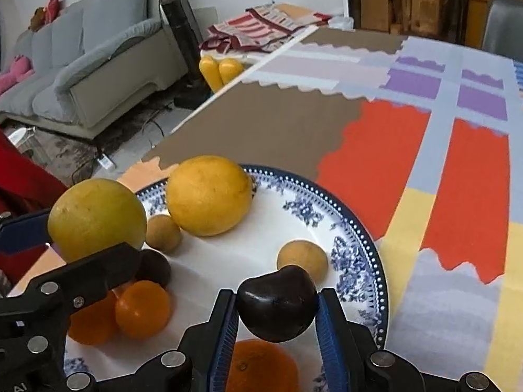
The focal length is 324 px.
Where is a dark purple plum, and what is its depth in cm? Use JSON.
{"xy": [276, 309], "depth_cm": 10.3}
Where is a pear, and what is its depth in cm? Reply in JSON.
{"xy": [97, 220], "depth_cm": 12.2}
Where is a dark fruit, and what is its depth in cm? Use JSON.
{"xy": [154, 267], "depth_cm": 18.2}
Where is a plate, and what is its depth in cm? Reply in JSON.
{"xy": [368, 264], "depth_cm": 17.2}
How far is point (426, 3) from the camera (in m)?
0.891
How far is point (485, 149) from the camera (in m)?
0.240
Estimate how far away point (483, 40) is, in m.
0.411
